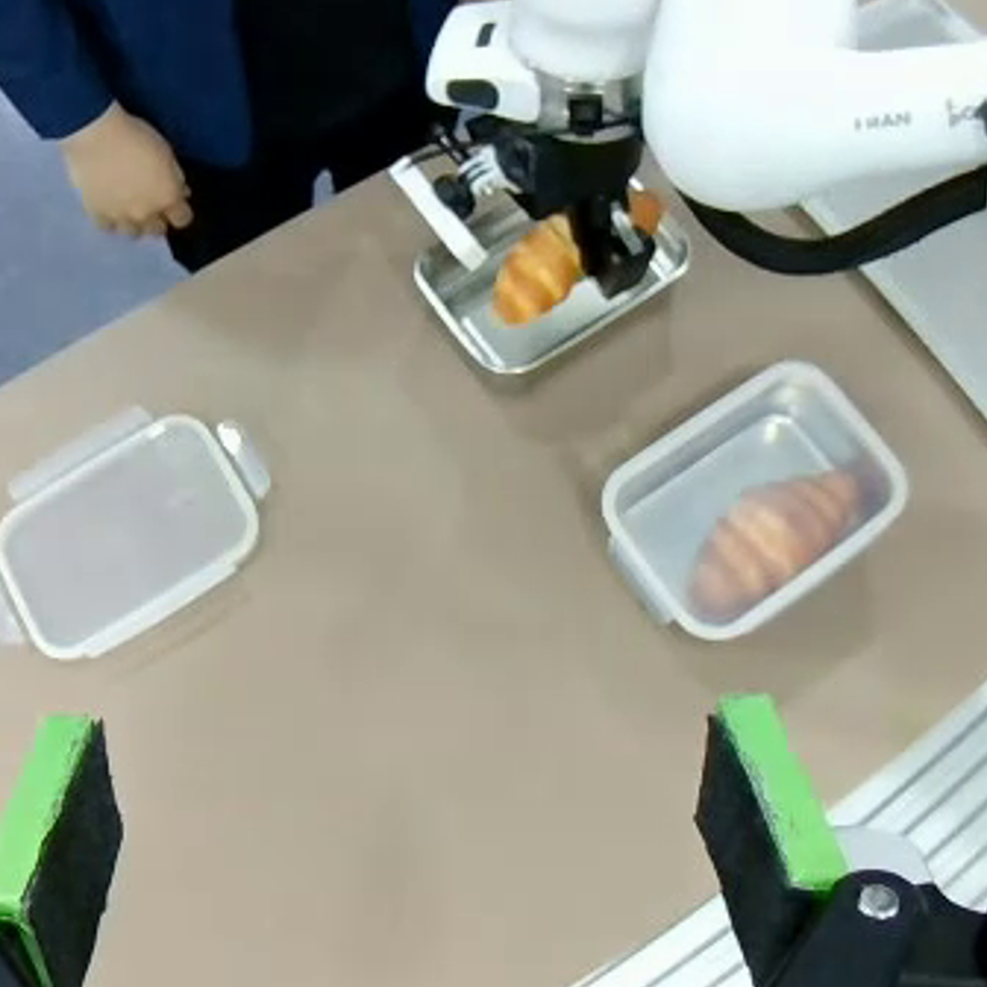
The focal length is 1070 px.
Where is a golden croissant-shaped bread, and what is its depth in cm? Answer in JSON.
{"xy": [779, 527], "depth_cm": 67.1}
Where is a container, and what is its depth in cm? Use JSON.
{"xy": [785, 424], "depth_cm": 74.2}
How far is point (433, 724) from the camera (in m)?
0.69
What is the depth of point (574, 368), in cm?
78.0
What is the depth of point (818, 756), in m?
0.66
